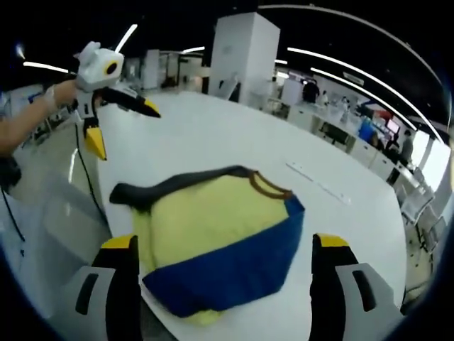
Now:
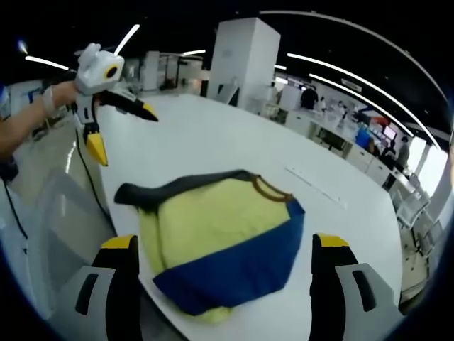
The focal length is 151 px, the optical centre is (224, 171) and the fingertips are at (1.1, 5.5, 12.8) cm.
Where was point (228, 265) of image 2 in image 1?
[220, 266]
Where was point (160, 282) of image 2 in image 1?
[149, 282]
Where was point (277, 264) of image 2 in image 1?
[273, 265]
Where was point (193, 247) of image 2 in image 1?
[185, 247]
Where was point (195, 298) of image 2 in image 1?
[184, 299]
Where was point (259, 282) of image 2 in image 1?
[253, 284]
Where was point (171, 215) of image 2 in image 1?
[164, 214]
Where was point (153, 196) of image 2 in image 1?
[147, 195]
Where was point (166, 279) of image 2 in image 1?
[156, 280]
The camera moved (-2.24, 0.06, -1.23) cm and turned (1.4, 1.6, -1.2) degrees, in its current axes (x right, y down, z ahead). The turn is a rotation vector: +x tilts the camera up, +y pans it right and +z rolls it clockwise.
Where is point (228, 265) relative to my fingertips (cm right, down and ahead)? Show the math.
Same point in image 1: (220, 266)
Lens distortion: too large to triangulate
Estimated depth ≈ 21.5 cm
Right of the camera ≈ 0.8 cm
Down from the camera ≈ 15.5 cm
From the fingertips = (right, down, depth) − fingertips = (0.8, 15.5, 21.5) − (1.1, 5.5, 12.8) = (-0.3, 10.0, 8.7) cm
Between the fingers? no
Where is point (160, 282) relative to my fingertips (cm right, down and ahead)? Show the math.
Same point in image 1: (149, 282)
Lens distortion: too large to triangulate
Estimated depth ≈ 15.7 cm
Right of the camera ≈ -9.0 cm
Down from the camera ≈ 15.7 cm
From the fingertips = (right, down, depth) − fingertips = (-9.0, 15.7, 15.7) − (1.1, 5.5, 12.8) = (-10.1, 10.2, 2.9) cm
Between the fingers? no
